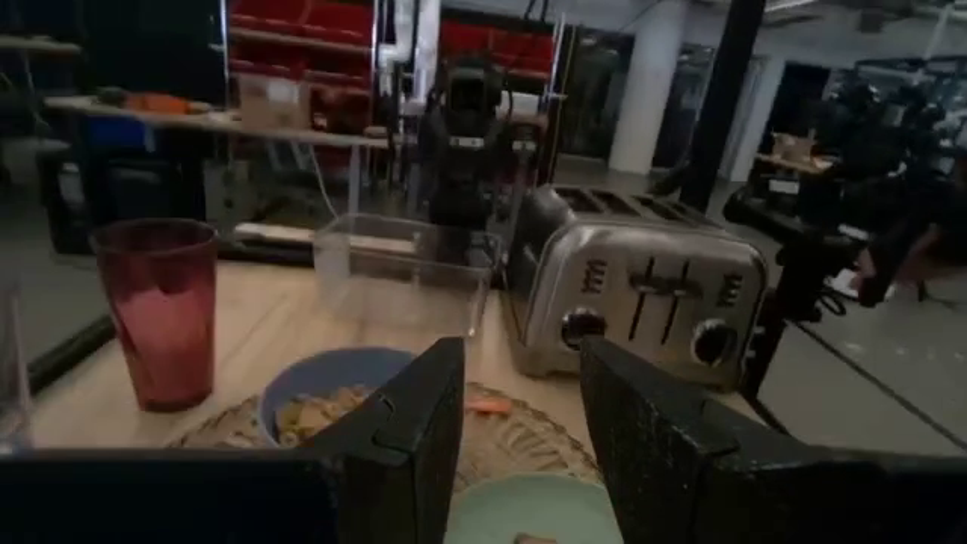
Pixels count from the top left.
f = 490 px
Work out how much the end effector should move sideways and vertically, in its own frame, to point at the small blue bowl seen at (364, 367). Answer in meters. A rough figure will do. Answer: 0.12m to the left / 0.17m down
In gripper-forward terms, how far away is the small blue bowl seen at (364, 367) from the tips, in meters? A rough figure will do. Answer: roughly 0.28m
